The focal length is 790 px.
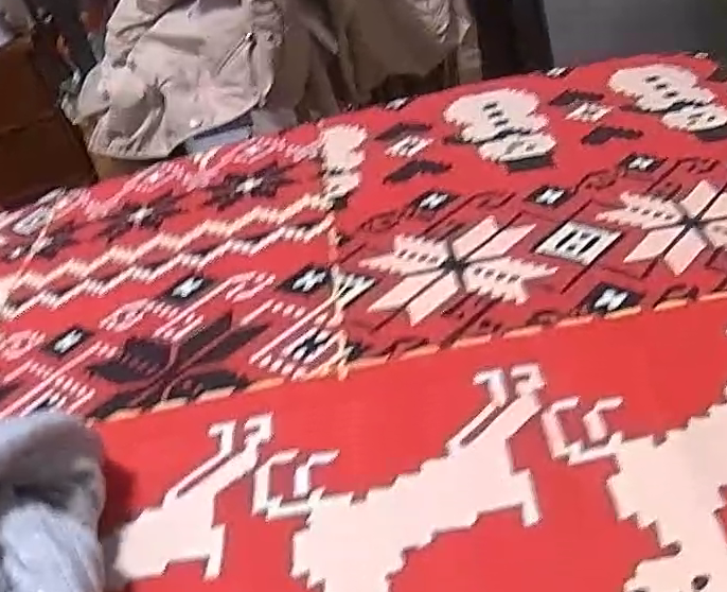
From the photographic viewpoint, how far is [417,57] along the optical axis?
1.238 meters

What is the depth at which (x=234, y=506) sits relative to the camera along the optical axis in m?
0.292

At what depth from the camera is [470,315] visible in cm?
36.3

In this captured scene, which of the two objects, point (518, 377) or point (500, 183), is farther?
point (500, 183)

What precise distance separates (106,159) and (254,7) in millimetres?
309

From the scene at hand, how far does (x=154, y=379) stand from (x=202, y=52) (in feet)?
2.629

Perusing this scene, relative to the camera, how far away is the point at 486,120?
54.8 centimetres

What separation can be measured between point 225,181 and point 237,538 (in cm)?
33.8

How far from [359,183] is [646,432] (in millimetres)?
281

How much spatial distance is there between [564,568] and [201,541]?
0.438 ft

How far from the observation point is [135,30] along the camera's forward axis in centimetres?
119.3

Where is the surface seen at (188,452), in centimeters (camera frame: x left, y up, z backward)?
(7.4, -6.6, -32.4)

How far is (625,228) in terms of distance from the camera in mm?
397

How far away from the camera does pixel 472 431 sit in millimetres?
300

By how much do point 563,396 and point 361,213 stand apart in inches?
7.94

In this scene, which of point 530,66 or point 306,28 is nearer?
point 306,28

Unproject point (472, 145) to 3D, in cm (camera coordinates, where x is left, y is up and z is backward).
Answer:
(-7.3, 10.1, -51.7)

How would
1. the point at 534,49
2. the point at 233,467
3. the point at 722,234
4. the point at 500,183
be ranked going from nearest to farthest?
the point at 233,467 < the point at 722,234 < the point at 500,183 < the point at 534,49

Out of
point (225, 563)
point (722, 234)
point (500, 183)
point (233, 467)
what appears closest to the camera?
point (225, 563)

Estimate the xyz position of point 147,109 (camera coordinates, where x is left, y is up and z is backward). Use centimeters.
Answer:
(29.4, 27.2, -107.0)

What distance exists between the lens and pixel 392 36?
118.9 cm

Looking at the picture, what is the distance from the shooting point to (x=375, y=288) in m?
0.398

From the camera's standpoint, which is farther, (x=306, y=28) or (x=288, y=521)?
(x=306, y=28)
